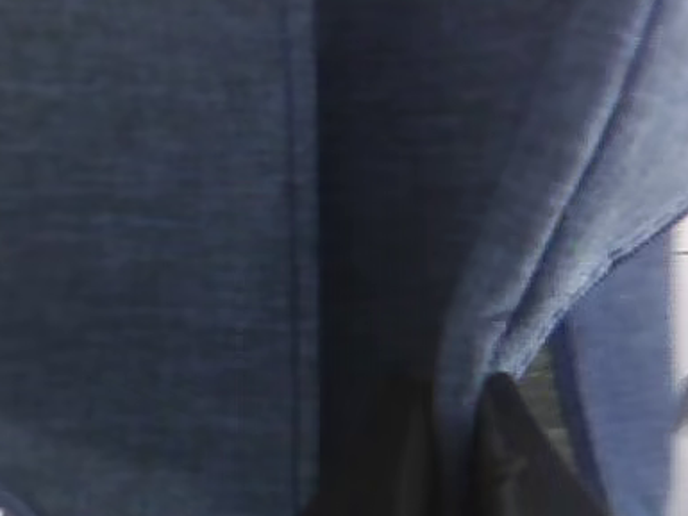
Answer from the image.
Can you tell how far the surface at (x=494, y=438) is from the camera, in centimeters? 9.7 centimetres
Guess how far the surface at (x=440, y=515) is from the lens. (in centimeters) 9.6 centimetres
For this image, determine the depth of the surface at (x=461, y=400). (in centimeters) 10.6 centimetres
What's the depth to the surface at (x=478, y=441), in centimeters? 9.9 centimetres
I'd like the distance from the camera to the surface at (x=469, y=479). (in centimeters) 9.7 centimetres
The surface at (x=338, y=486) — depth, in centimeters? 9.2 centimetres
